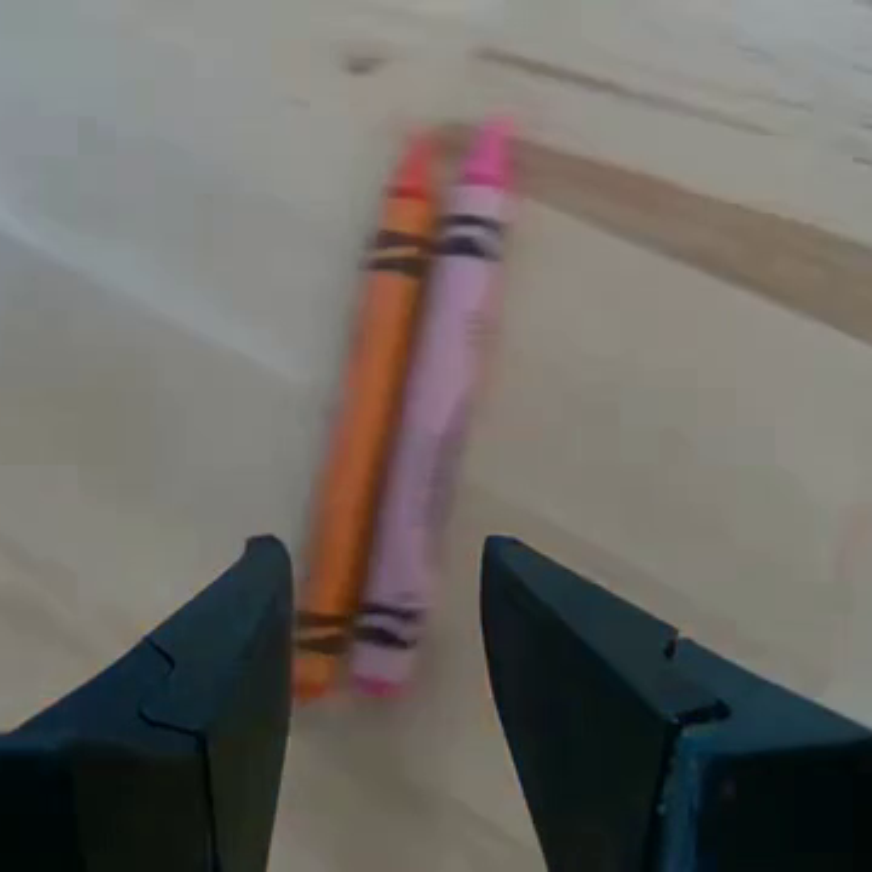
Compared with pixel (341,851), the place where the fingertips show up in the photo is higher.
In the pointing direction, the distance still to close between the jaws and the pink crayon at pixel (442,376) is 0.027 metres.
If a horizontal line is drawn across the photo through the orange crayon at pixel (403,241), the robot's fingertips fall below it.
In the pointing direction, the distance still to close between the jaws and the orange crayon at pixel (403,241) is 0.036 metres.
